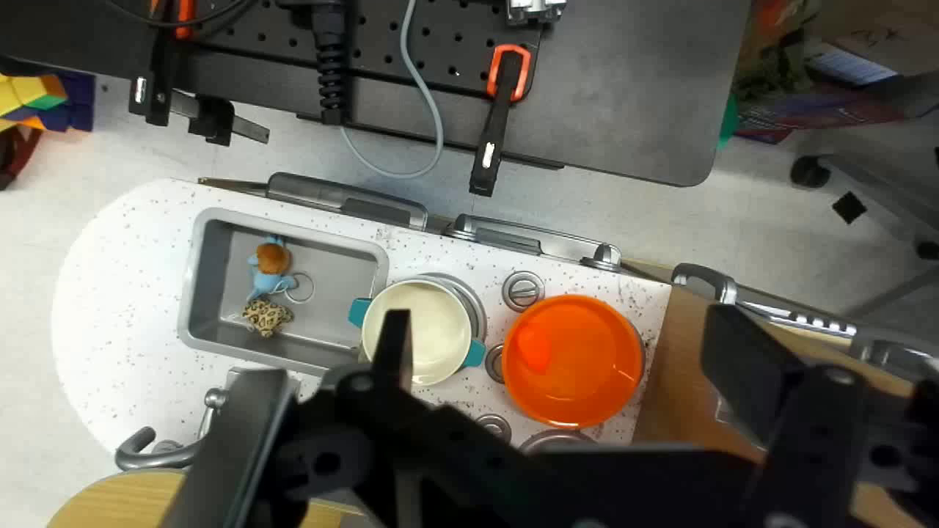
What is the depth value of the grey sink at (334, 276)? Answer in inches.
29.3in
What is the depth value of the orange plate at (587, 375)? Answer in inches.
26.5in
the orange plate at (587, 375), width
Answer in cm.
16.8cm
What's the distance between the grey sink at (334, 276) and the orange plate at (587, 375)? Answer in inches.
14.3in
